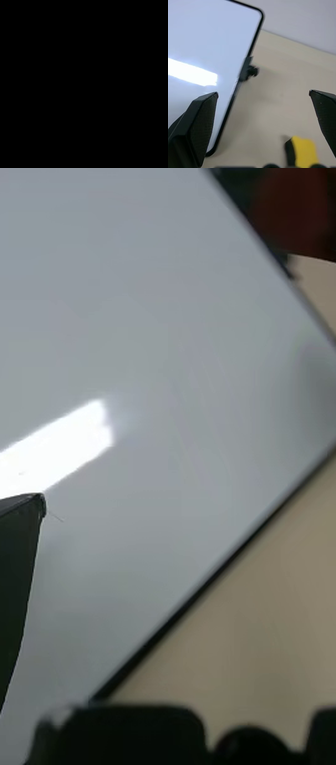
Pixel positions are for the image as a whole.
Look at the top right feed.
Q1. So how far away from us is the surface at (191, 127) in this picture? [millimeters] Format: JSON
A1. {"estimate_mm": 62}

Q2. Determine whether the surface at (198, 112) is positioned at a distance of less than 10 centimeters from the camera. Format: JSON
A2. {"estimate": true}

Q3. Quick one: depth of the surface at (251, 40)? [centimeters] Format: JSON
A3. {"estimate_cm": 22.4}

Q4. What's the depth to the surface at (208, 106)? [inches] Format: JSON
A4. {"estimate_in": 3.3}

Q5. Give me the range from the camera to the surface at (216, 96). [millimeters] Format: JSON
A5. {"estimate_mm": 103}

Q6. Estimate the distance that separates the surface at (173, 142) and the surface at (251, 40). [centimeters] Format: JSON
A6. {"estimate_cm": 19.6}

